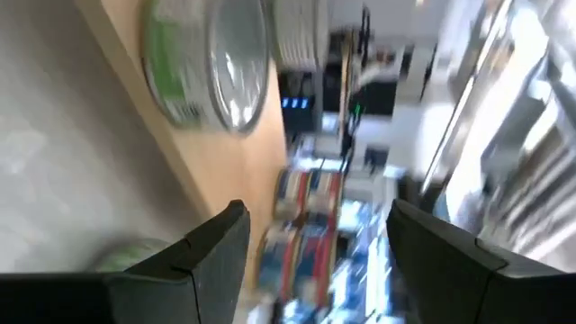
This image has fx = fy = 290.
Prompt: Compared with the point at (482, 131), is the shelved tin at (211, 63) closer to the camera? Return a boolean.
Response: True

Prompt: How far is it from the shelved tin at (211, 63) over to the point at (61, 131) in metres? Answer in a sentence.
Response: distance from the shelved tin at (211, 63) to the point at (61, 131) is roughly 0.090 metres

Prompt: Identify whichever of the point at (513, 155) and the point at (61, 131) lies farther from the camera. Answer in a sentence.
Response: Checking the point at (513, 155) against the point at (61, 131), the farther from the camera turns out to be the point at (513, 155).

Prompt: The point at (383, 124) vs the point at (418, 233), which is nearer the lens? Answer in a sentence.
Response: Of the point at (383, 124) and the point at (418, 233), the shallower in depth is the point at (418, 233).

Prompt: Please report the distance between the lens and the point at (192, 20). Use metres. Answer in a sentence.
Response: The point at (192, 20) appears at a camera distance of 0.116 metres.

Prompt: In the actual world, the point at (513, 155) is how far from the point at (192, 20) in metres? Answer in a sentence.
Response: Taking depth into account, the point at (513, 155) and the point at (192, 20) are 3.587 metres apart.

Prompt: If I'm looking through this camera, how far away is the point at (157, 126) in metres? Answer in a sentence.
Response: From where the picture was taken, the point at (157, 126) is about 0.150 metres away.

Prompt: How far is the point at (418, 233) from the point at (482, 131) in metres? Answer in a sentence.
Response: The distance from the point at (418, 233) to the point at (482, 131) is 3.711 metres.

